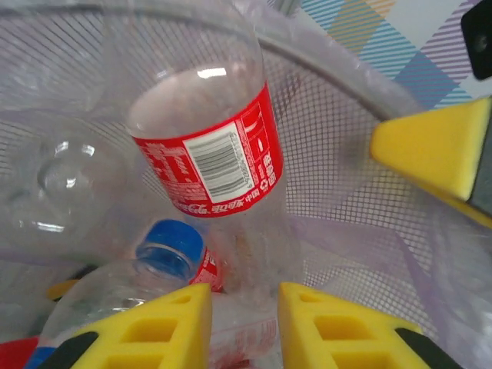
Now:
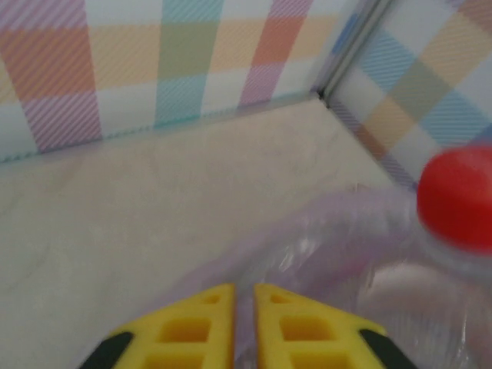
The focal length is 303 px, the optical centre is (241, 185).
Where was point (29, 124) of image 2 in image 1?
out of view
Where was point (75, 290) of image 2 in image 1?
out of view
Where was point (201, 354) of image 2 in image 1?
on the gripper
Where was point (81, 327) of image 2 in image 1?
out of view
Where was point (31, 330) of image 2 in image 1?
out of view
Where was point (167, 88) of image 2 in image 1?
hidden
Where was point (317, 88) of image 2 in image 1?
hidden
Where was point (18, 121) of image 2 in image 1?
out of view
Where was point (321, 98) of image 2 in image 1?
hidden
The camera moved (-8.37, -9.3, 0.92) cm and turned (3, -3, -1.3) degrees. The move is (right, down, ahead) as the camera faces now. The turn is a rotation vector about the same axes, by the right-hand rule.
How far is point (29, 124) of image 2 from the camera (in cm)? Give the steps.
In image 1: out of view, so can't triangulate
Depth ≈ 38.8 cm
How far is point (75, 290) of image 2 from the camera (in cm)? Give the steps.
In image 1: out of view, so can't triangulate
Depth ≈ 33.4 cm
